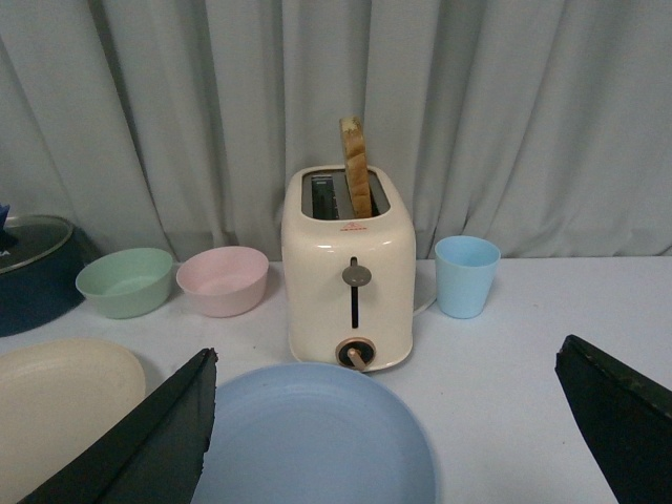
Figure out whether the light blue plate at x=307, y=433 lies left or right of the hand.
left
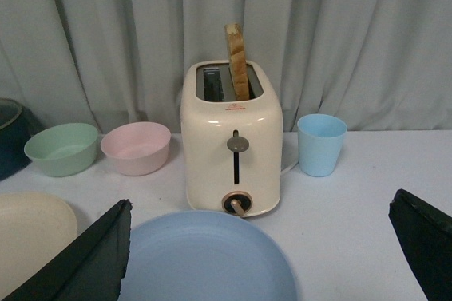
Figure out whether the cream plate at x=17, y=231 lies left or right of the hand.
left
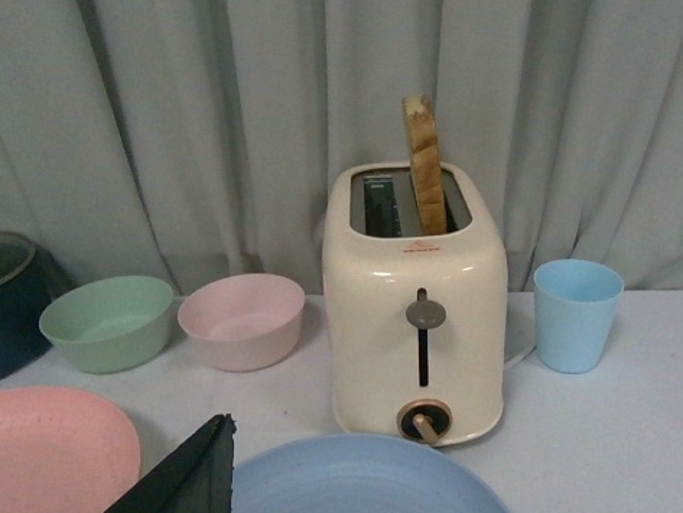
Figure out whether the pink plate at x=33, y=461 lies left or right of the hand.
left
